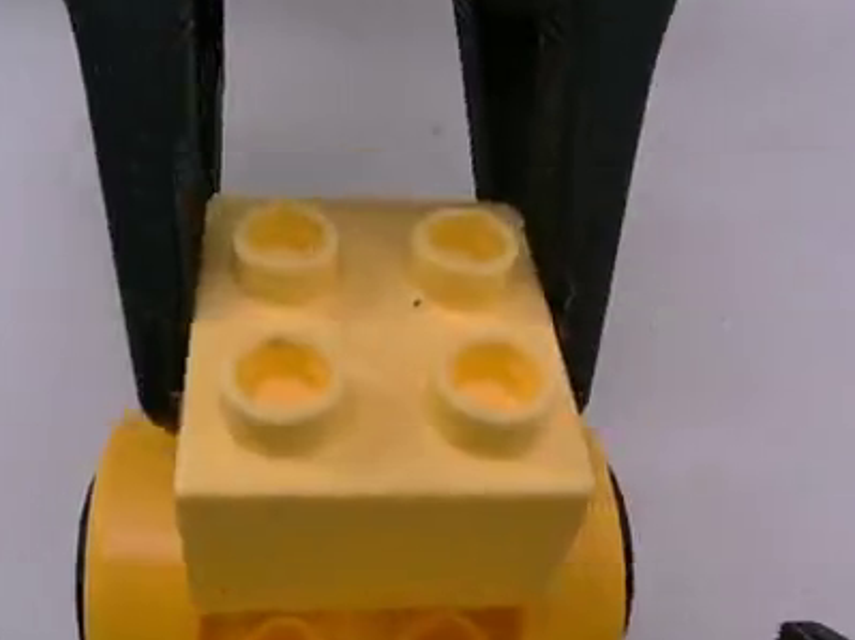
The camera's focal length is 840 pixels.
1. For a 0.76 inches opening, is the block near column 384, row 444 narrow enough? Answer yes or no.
no
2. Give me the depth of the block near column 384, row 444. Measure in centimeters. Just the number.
7
